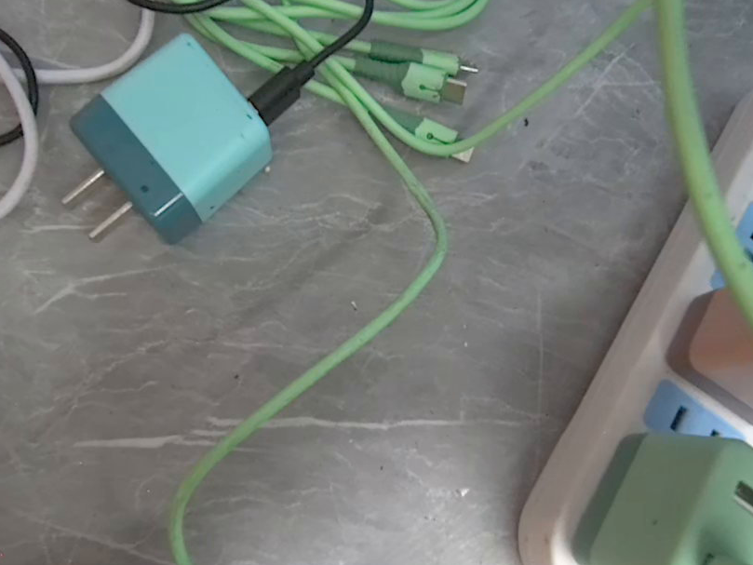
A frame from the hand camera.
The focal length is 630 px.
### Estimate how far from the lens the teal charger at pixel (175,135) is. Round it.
~18 cm

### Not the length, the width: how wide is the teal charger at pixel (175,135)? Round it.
~4 cm

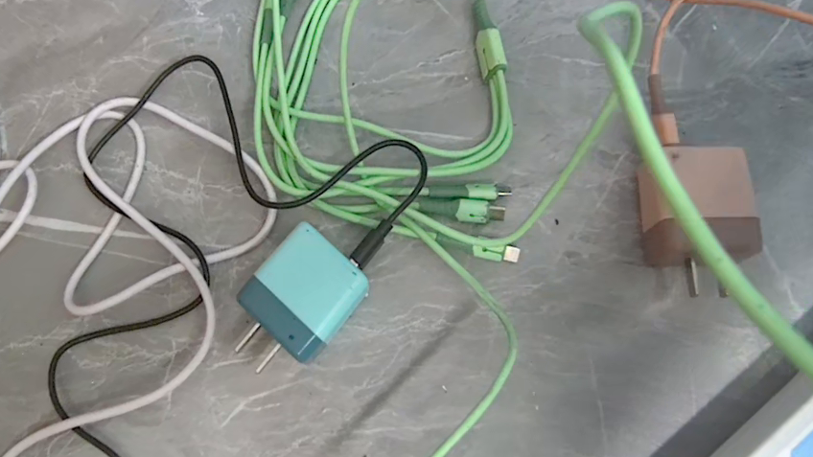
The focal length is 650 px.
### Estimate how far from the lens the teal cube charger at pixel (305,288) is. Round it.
~27 cm

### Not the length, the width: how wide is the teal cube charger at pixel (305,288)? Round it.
~4 cm

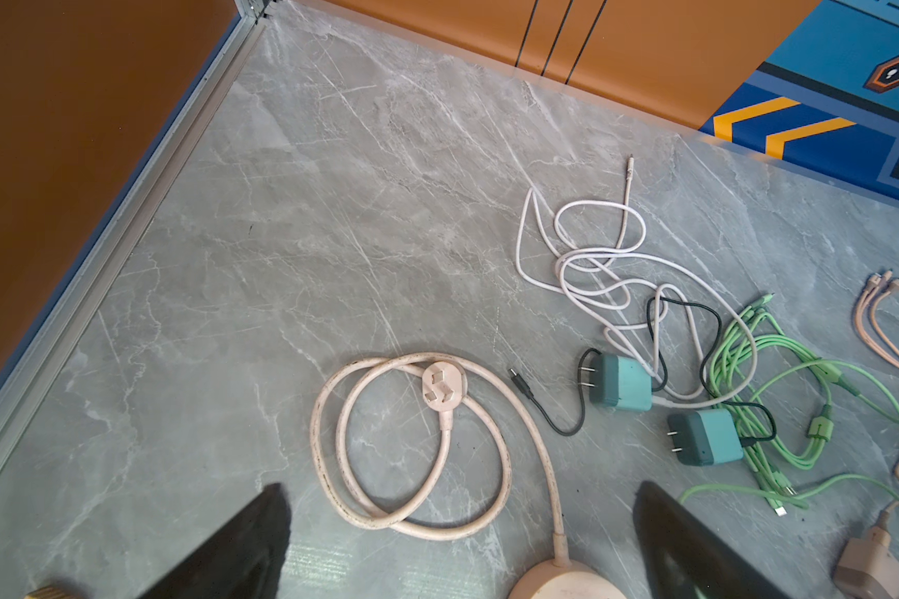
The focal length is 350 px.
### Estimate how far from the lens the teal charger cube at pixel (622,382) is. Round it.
~30 cm

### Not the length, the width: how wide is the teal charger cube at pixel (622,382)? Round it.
~5 cm

